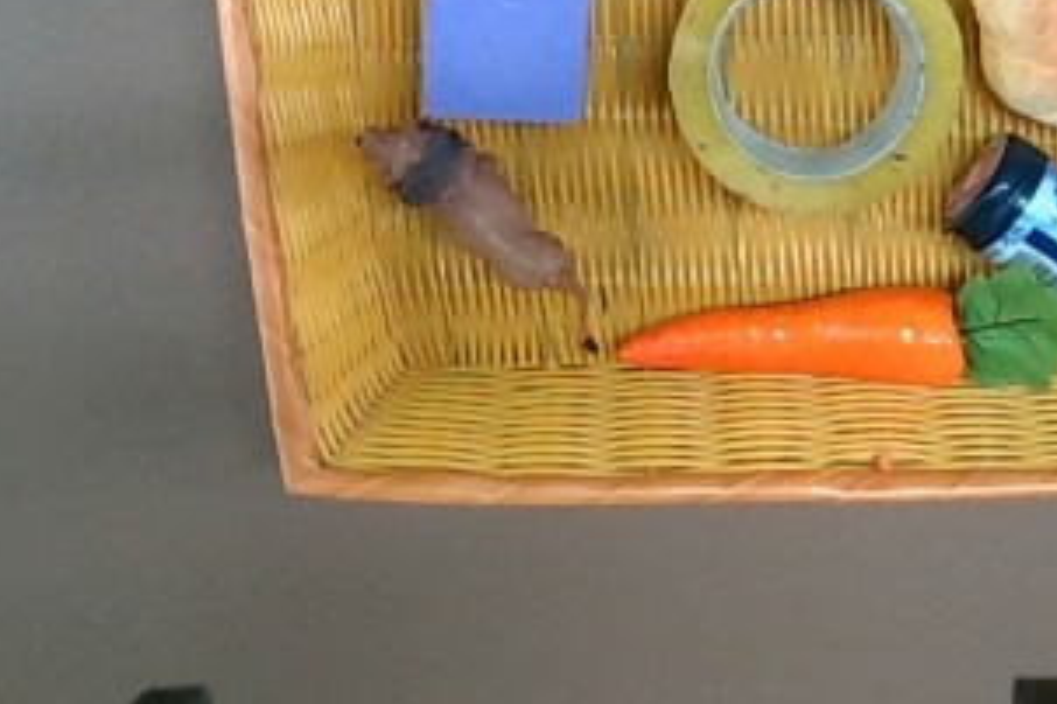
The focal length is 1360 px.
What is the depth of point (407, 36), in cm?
54.7
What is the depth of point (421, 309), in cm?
57.0
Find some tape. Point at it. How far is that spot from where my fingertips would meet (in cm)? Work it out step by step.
Where the fingertips would meet: pixel (619, 702), depth ≈ 16.4 cm
Tape: pixel (691, 71), depth ≈ 51.8 cm
Ahead = object depth - fingertip depth = 51.8 - 16.4 = 35.4 cm
Right of the fingertips ≈ 0.4 cm
Down from the fingertips ≈ -11.2 cm
Straight-line distance = √(ahead² + right² + down²) = √(35.4² + 0.4² + (-11.2)²) = 37.1 cm
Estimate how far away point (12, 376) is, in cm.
58.3
